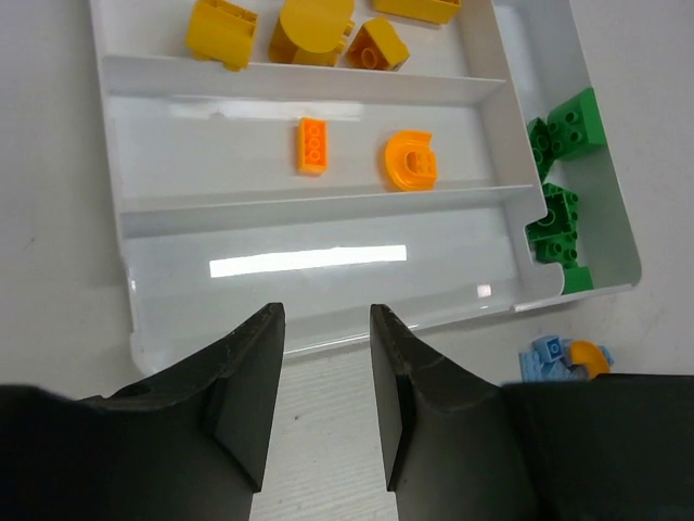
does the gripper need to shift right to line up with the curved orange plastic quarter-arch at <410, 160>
Yep
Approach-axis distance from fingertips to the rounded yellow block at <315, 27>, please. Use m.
0.185 m
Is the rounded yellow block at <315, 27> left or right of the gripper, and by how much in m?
Left by 0.014 m
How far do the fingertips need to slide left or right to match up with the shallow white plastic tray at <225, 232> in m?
Left by 0.064 m
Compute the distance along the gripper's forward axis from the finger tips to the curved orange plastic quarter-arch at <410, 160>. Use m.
0.157 m
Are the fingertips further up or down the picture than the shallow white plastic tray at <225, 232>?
Down
